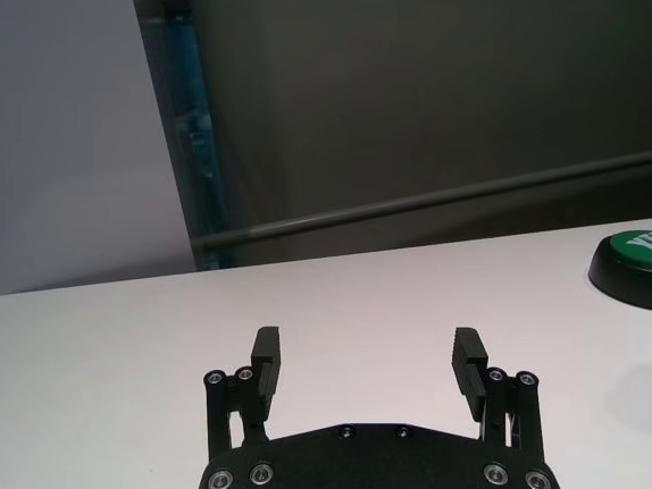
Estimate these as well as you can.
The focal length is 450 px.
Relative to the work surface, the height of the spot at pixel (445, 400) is 0.0in.
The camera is 7.9in above the work surface.
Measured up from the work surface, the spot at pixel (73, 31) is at 9.5in.
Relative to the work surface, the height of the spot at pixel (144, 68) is 8.1in.
